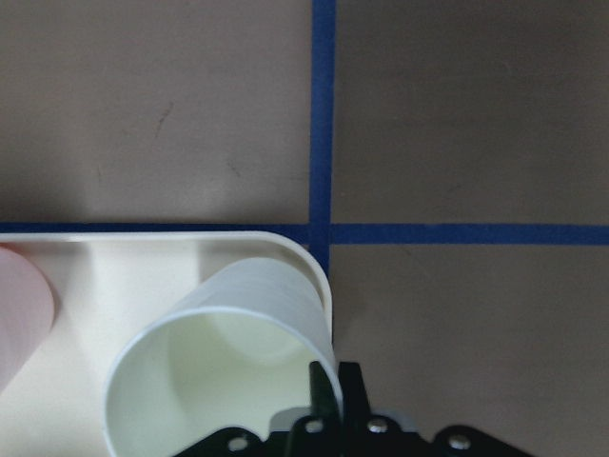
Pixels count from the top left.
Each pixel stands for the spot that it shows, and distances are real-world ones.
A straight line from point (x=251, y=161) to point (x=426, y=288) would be 0.10 metres long.
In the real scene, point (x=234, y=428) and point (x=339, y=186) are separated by 0.12 metres, point to point.
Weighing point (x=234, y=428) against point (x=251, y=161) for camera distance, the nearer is point (x=234, y=428).
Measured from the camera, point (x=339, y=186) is 0.20 metres away.
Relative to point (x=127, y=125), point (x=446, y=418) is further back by 0.04 metres.
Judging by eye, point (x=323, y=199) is 0.20 metres from the camera.
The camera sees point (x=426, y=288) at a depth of 0.21 metres.
